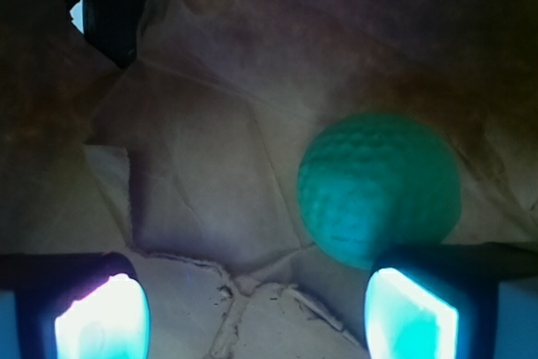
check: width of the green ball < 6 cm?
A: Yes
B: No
A: Yes
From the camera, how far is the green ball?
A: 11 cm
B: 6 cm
B: 6 cm
